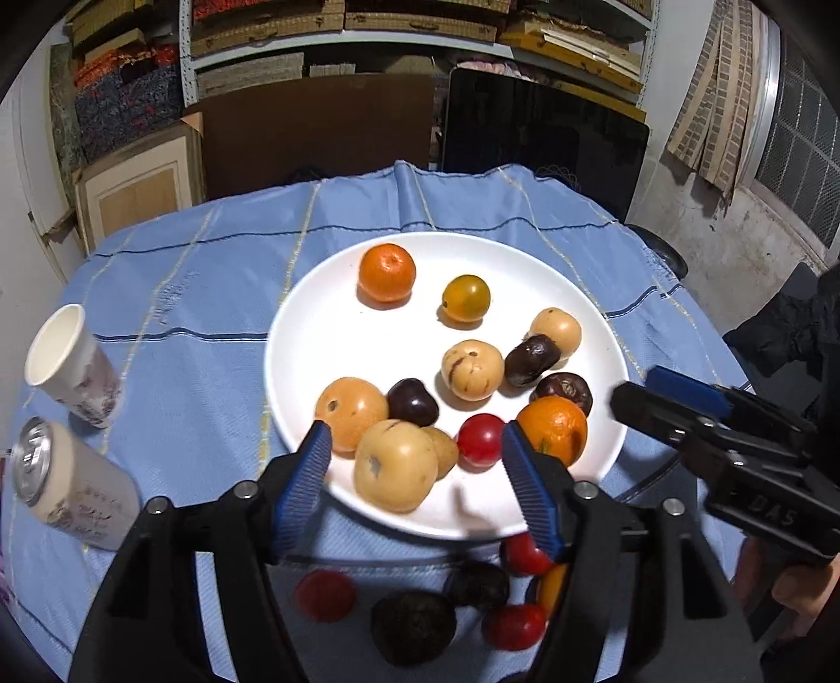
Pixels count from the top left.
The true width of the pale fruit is 3.9 cm.
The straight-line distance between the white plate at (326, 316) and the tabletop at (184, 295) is 17.1 cm.
